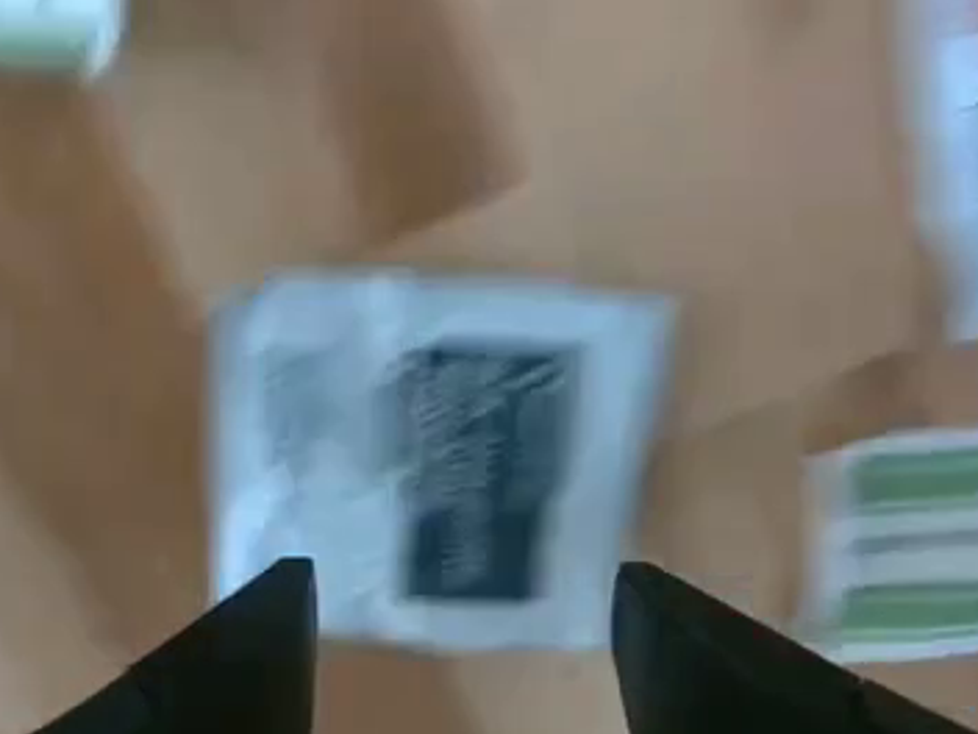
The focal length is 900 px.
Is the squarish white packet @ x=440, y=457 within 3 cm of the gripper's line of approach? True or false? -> True
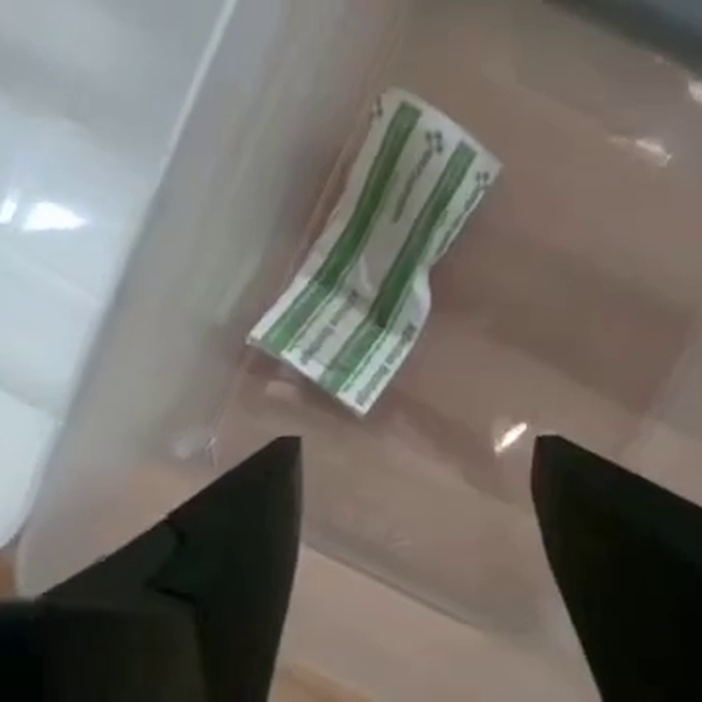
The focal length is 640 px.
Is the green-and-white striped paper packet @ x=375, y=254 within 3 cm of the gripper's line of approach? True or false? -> True
